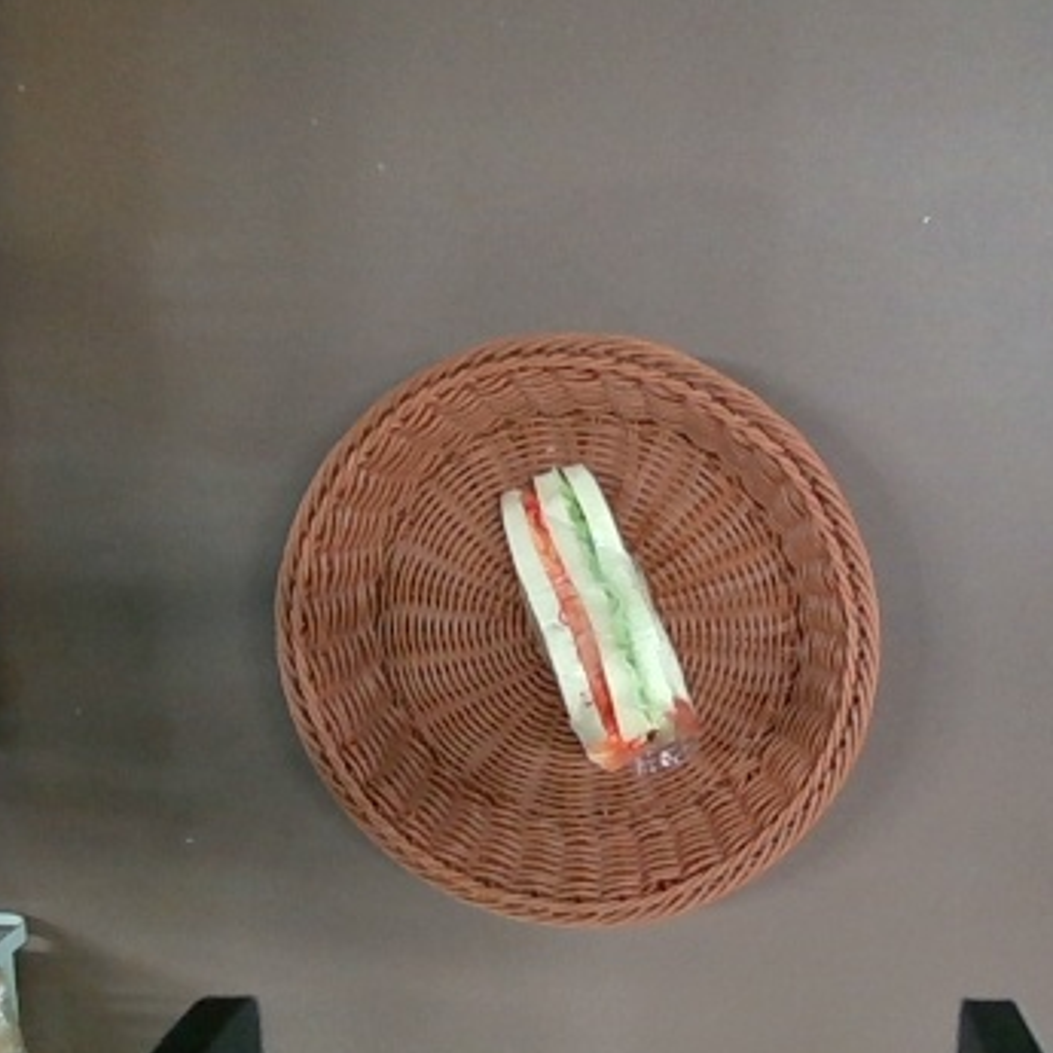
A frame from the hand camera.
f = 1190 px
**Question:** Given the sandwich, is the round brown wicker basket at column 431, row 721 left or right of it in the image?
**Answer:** Left

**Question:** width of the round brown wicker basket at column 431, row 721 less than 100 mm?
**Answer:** No

